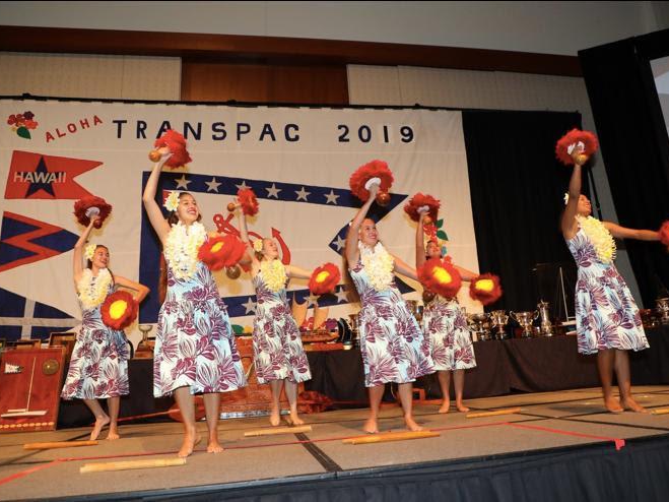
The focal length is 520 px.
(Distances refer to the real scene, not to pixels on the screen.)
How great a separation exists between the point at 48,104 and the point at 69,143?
2.16 feet

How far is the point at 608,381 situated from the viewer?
3.70m

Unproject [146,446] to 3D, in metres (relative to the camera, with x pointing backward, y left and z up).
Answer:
(-3.56, 1.26, -1.31)

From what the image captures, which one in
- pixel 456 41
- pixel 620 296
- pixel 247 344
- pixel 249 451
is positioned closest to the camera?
pixel 249 451

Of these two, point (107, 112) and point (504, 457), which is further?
point (107, 112)

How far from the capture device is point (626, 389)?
3.59 meters

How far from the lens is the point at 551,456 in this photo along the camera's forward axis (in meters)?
2.33

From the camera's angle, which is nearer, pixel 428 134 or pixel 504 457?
pixel 504 457

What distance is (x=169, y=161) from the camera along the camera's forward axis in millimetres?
3049

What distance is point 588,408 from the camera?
398 centimetres

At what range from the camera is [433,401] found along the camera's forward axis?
5857 millimetres

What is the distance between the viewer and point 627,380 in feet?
12.0

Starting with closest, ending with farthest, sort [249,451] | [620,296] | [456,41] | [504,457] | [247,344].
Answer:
[504,457]
[249,451]
[620,296]
[247,344]
[456,41]

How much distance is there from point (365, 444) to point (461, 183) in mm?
5922

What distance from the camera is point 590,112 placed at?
9.28 meters

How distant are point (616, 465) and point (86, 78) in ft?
27.2

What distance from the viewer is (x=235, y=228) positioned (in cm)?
717

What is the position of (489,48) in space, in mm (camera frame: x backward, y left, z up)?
(-8584, -2568, 3348)

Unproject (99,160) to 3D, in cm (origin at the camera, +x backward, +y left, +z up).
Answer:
(-722, 319, 124)

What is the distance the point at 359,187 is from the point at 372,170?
0.15 metres

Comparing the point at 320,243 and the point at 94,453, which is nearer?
the point at 94,453

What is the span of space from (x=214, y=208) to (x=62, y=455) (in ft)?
14.3

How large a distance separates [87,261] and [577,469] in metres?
4.13
